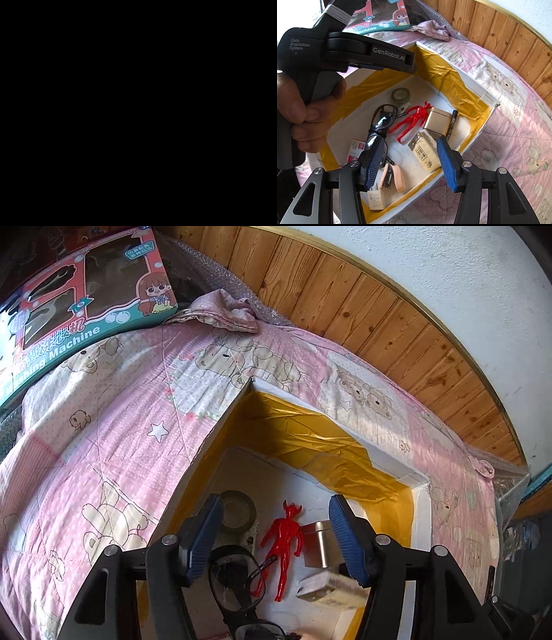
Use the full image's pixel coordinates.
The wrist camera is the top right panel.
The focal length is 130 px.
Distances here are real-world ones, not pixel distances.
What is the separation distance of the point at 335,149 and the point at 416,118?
209mm

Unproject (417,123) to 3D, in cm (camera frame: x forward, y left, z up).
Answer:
(29.3, -0.7, -2.7)

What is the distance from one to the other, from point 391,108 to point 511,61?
1.660 feet

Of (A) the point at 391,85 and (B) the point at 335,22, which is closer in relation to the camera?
(B) the point at 335,22

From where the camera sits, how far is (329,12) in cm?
5.6

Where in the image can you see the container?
[488, 113]

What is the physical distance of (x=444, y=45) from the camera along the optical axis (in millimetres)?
453

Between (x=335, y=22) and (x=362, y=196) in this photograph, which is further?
(x=362, y=196)

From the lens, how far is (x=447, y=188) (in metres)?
0.227

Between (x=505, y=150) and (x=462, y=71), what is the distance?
237 mm

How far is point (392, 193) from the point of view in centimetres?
21.7

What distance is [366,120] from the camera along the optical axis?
294mm

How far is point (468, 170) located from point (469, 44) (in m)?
0.563

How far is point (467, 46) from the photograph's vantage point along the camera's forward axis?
0.466 meters

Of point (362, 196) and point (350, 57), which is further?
point (362, 196)

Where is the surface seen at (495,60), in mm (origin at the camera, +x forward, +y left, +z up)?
(415, -341, 210)

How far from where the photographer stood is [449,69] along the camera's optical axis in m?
0.240

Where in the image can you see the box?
(482,101)

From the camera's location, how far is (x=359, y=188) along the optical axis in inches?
2.50
